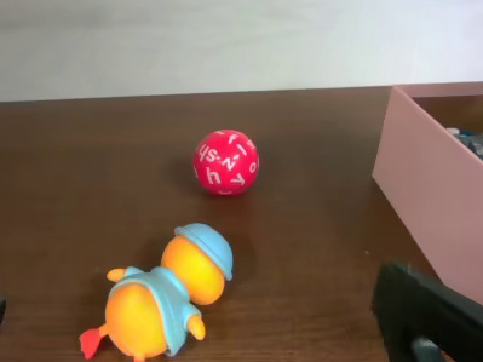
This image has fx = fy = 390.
If a robot used the duck's position as its estimate of where the red ball is, which way would that estimate be off in the image, left or right?
[A] right [B] left
B

When the duck is dragged toward the photo's centre, which side of it trails, right or left?
[A] right [B] left
B

Assuming the duck and the red ball were identical in real size, which would cover more pixels, the duck or the red ball?
[A] the red ball [B] the duck
B

If they were matching objects, which would take up more pixels in this wrist-camera shot, the red ball or the duck?
[A] the duck [B] the red ball
A

